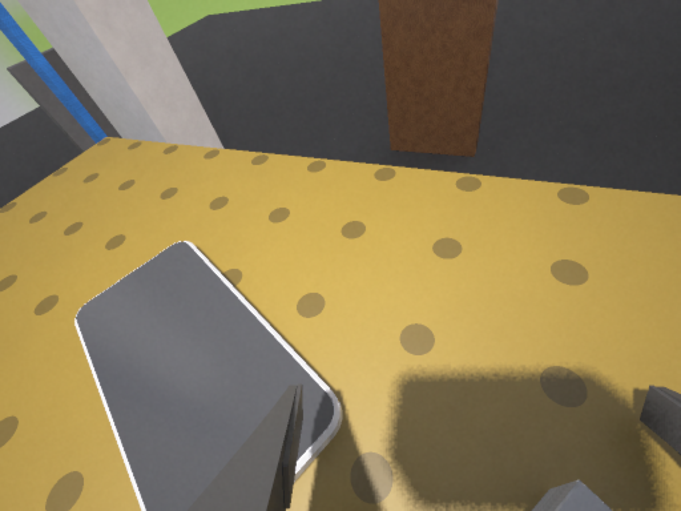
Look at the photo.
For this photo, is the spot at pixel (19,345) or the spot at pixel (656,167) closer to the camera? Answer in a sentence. Of the spot at pixel (19,345) and the spot at pixel (656,167), nearest the camera position is the spot at pixel (19,345).
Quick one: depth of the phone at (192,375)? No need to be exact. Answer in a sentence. From where the picture was taken, the phone at (192,375) is about 14 centimeters away.
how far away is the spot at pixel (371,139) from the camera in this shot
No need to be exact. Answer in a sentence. The camera depth at the spot at pixel (371,139) is 176 centimeters.
